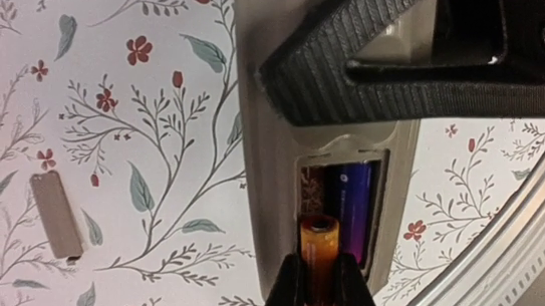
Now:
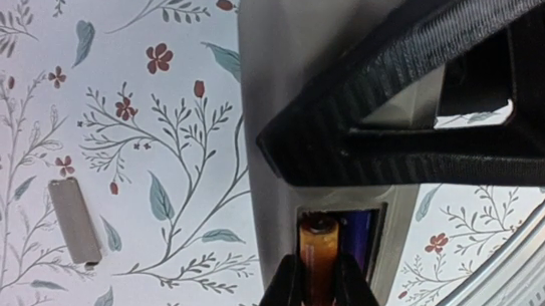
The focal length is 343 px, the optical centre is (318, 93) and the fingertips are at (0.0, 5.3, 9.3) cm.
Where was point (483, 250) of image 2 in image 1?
[462, 237]
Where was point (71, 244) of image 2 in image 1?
[52, 239]
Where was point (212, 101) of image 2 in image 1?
[190, 91]
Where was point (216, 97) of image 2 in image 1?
[194, 87]
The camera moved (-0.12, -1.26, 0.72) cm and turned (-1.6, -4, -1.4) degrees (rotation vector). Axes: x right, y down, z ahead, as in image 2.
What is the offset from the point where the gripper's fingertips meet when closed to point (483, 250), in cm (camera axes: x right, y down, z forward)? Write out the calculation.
In image 1: (462, 237)
Lens distortion: too large to triangulate
Estimated depth ~ 24.1 cm
Right of the camera ~ 13.6 cm
Down from the camera ~ 13.0 cm
From the fingertips = (right, down, depth) - fingertips = (13.6, 13.0, 24.1) - (0.0, 5.3, 9.3) = (13.6, 7.7, 14.8) cm
Would closing now pinch that exact spot? no
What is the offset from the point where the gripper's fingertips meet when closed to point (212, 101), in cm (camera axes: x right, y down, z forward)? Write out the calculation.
In image 1: (190, 91)
Lens distortion: small
With the camera's turn undone = (190, 91) rotated by (1.6, 4, 1.4) degrees = (217, 79)
Parallax in y = 79 - 101 = -22 px
Pixels from centre = 79 - 93 = -14 px
Depth = (focal length * move down - pixels from centre * move ahead) / parallax = (343 * (-1.26) - (-14) * 0.72) / (-22) = (-432.18 - (-10.08)) / (-22) = -422.1 / (-22) = 19.2 cm
Right of the camera ~ -6.1 cm
Down from the camera ~ 0.5 cm
From the fingertips = (right, down, depth) - fingertips = (-6.1, 0.5, 19.2) - (0.0, 5.3, 9.3) = (-6.1, -4.8, 9.9) cm
Would closing now pinch that exact spot? no
